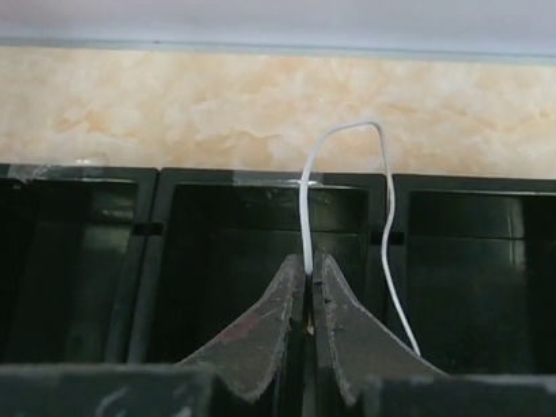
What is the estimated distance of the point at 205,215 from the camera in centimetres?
32.0

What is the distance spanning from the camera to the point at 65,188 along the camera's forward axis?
299 mm

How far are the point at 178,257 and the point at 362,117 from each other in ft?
0.539

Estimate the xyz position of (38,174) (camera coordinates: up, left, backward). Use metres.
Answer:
(0.019, 0.128, -0.297)

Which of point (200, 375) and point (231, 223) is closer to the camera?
point (200, 375)

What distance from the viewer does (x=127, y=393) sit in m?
0.034

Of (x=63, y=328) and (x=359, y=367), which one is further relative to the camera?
(x=63, y=328)

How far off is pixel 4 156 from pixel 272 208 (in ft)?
0.723

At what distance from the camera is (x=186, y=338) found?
0.312 metres

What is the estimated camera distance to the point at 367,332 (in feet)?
0.298

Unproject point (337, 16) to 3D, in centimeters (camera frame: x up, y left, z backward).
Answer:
(14.0, -4.4, -38.1)

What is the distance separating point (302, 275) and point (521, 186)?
0.582 ft

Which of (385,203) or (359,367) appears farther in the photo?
(385,203)

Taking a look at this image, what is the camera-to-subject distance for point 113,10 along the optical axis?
1.339 ft

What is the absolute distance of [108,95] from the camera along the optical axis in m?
0.407

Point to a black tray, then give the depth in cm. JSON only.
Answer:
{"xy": [502, 188], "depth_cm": 25.9}

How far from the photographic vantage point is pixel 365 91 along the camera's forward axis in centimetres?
37.8

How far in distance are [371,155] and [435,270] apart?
0.295ft
